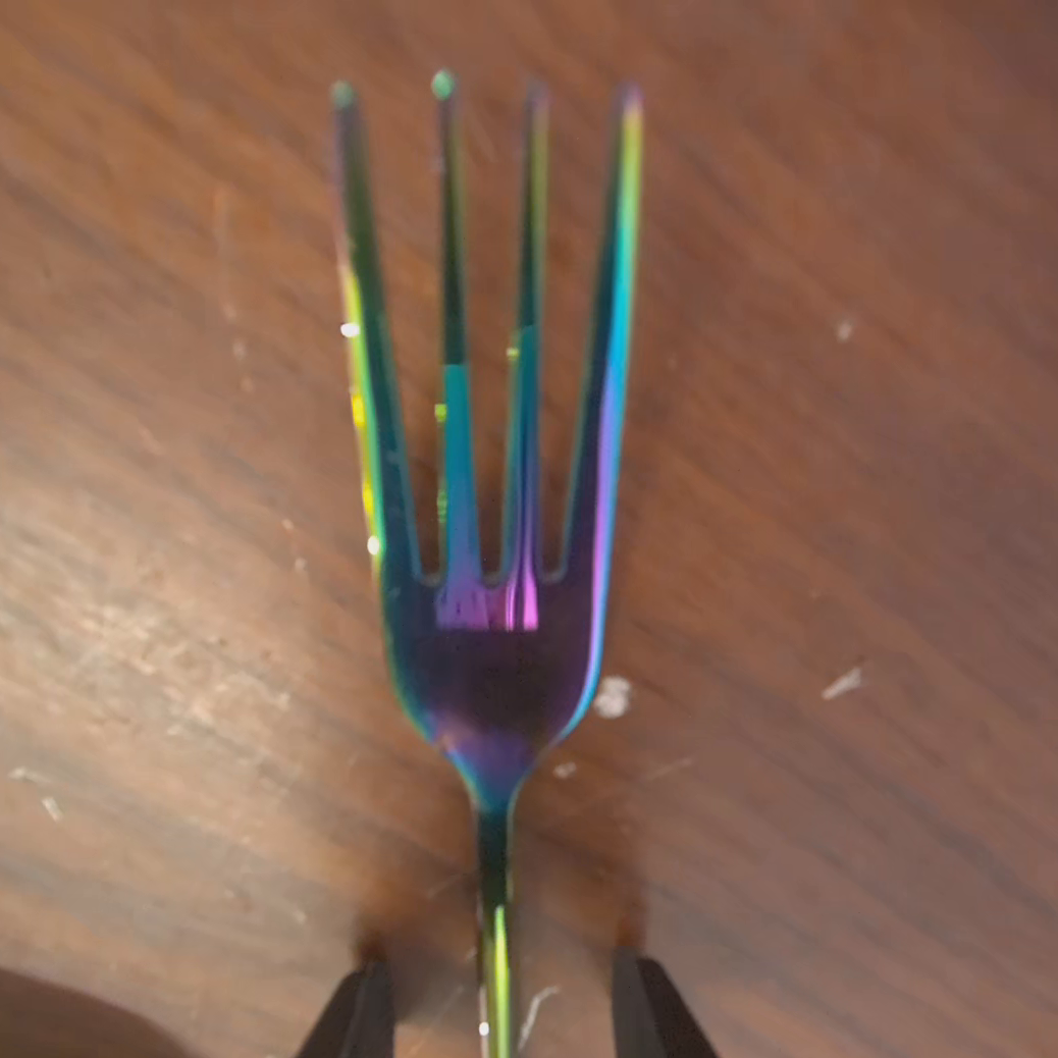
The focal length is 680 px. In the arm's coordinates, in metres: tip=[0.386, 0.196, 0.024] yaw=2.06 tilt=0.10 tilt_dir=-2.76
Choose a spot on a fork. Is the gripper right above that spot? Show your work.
Fork: at (491, 676)
Going straight down, the gripper lands at: (478, 992)
Gap right in the picture ≈ 0.002 m
Gap up in the picture ≈ 0.048 m
Picture right, in the arm's axes = (cos(yaw), sin(yaw)) = (cos(2.06), sin(2.06)) = (-0.470, 0.883)
Picture up, in the arm's axes = (-sin(yaw), cos(yaw)) = (-0.883, -0.470)
Move = gap right × picture right + gap up × picture up = 0.002 × (-0.470, 0.883) + 0.048 × (-0.883, -0.470) = (-0.043, -0.021) m
New position = tip + move = (0.386, 0.196) + (-0.043, -0.021) = (0.343, 0.175) m
Length of the move = √((-0.043)² + (-0.021)²) = 0.048 m
Lined up (within 0.02 m)? 0.048 ≥ 0.02, so no
